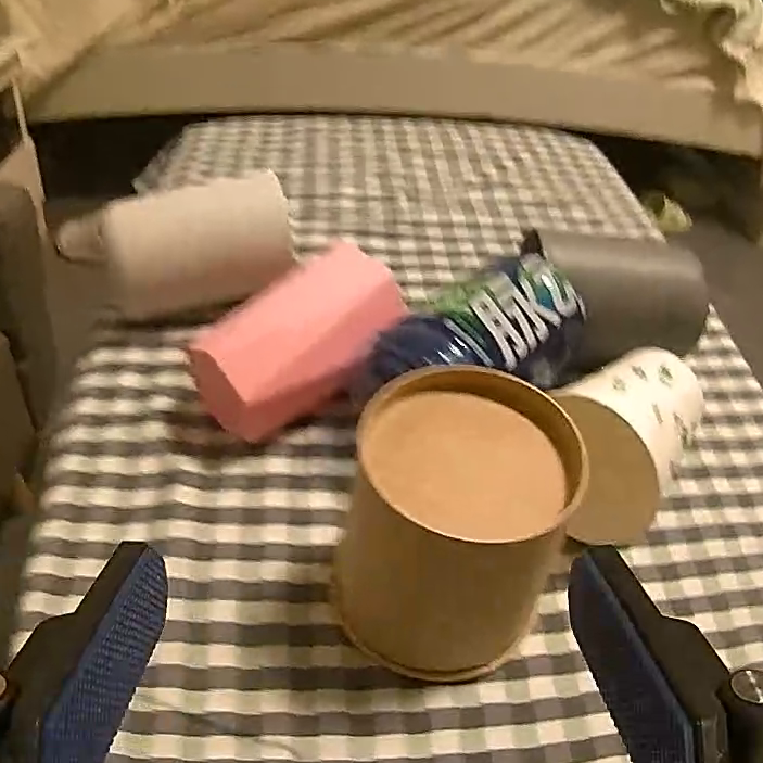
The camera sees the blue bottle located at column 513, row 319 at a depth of 29.4 cm.
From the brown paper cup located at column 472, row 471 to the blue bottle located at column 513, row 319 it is 10.6 cm.
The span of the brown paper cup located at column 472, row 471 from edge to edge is 6.6 cm.
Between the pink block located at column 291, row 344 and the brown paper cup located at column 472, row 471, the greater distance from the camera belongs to the pink block.
